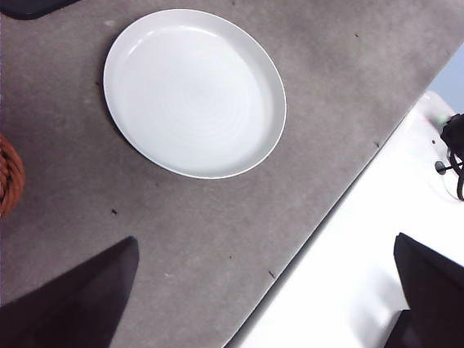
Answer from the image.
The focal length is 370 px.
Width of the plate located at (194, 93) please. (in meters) 0.188
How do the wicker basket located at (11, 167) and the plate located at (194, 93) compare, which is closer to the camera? wicker basket
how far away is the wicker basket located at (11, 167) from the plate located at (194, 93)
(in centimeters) 18.4
